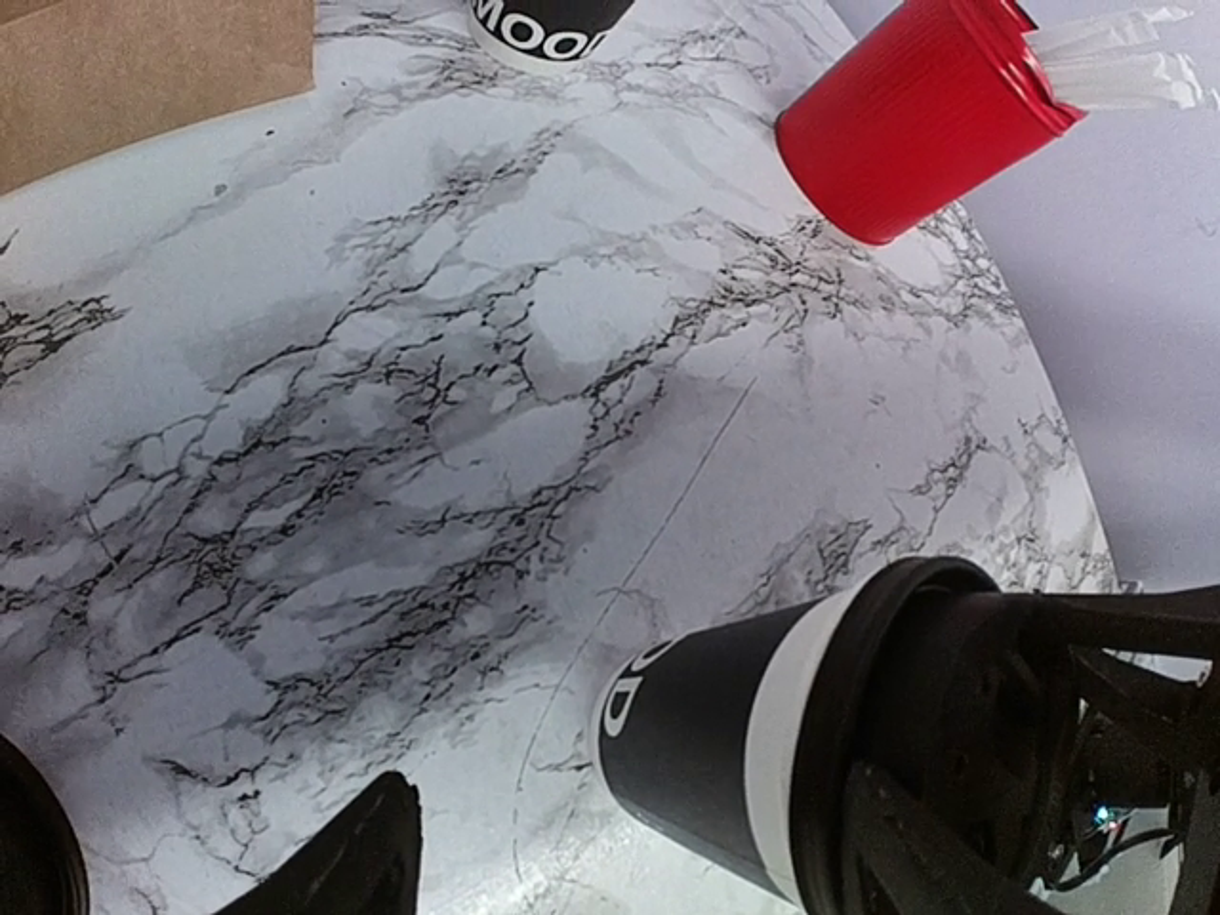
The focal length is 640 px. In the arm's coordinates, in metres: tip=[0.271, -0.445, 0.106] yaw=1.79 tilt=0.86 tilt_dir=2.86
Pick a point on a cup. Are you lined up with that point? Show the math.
Cup: pixel (536, 37)
Spot straight below the gripper: (466, 736)
Gap right in the picture ≈ 0.001 m
Gap up in the picture ≈ 0.270 m
Picture right, in the arm's axes = (cos(yaw), sin(yaw)) = (cos(1.79), sin(1.79)) = (-0.217, 0.976)
Picture up, in the arm's axes = (-sin(yaw), cos(yaw)) = (-0.976, -0.217)
Move = gap right × picture right + gap up × picture up = 0.001 × (-0.217, 0.976) + 0.270 × (-0.976, -0.217) = (-0.264, -0.058) m
Goal = tip + move = (0.271, -0.445) + (-0.264, -0.058) = (0.007, -0.503) m
Length of the move = √((-0.264)² + (-0.058)²) = 0.270 m
Lined up (within 0.02 m)? 0.270 ≥ 0.02, so no
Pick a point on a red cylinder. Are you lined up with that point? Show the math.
Red cylinder: pixel (938, 100)
Spot straight below the gripper: (466, 736)
Gap right in the picture ≈ 0.177 m
Gap up in the picture ≈ 0.265 m
Picture right, in the arm's axes = (cos(yaw), sin(yaw)) = (cos(1.79), sin(1.79)) = (-0.217, 0.976)
Picture up, in the arm's axes = (-sin(yaw), cos(yaw)) = (-0.976, -0.217)
Move = gap right × picture right + gap up × picture up = 0.177 × (-0.217, 0.976) + 0.265 × (-0.976, -0.217) = (-0.297, 0.115) m
Goal = tip + move = (0.271, -0.445) + (-0.297, 0.115) = (-0.026, -0.330) m
Length of the move = √((-0.297)² + 0.115²) = 0.318 m
Lined up (within 0.02 m)? 0.318 ≥ 0.02, so no
